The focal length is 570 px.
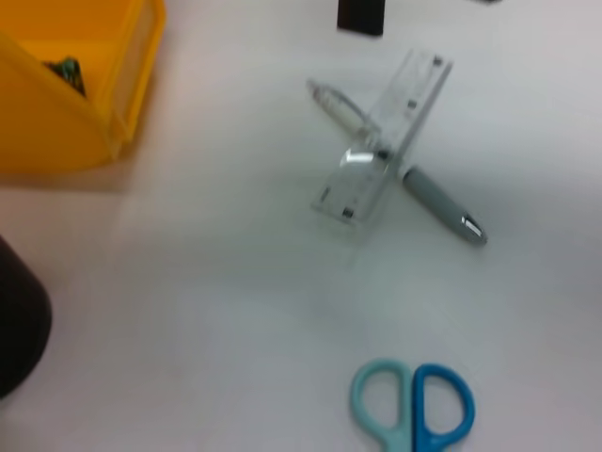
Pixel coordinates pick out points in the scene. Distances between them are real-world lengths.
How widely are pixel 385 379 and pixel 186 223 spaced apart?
133 millimetres

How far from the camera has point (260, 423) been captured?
0.25m

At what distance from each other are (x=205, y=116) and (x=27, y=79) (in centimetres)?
12.0

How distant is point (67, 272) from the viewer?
298 mm

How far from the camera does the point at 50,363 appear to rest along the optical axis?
10.69 inches

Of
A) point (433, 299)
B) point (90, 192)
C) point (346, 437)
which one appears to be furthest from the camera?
point (90, 192)

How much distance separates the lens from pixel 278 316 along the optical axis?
0.924 feet

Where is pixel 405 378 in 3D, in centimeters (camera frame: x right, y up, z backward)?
(5.0, -6.8, -26.0)

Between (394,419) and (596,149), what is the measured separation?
8.01 inches

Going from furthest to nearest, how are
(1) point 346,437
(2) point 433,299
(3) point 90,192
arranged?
(3) point 90,192, (2) point 433,299, (1) point 346,437

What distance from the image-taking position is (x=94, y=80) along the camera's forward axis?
373mm

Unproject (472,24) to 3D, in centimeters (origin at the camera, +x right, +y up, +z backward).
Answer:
(12.4, 14.2, -40.2)

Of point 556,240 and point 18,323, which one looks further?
point 556,240

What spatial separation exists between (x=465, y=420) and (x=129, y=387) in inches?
5.91

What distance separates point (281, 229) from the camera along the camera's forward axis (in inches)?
12.21

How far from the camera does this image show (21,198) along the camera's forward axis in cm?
32.5

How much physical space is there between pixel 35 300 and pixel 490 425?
21.2 centimetres

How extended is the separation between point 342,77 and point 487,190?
12.1 cm

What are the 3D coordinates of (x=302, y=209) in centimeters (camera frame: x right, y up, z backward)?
(0.4, 1.0, -31.7)

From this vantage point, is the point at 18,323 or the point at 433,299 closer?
the point at 18,323

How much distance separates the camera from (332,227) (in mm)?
310

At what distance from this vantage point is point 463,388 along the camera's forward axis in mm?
257

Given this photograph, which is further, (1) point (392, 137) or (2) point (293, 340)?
(1) point (392, 137)
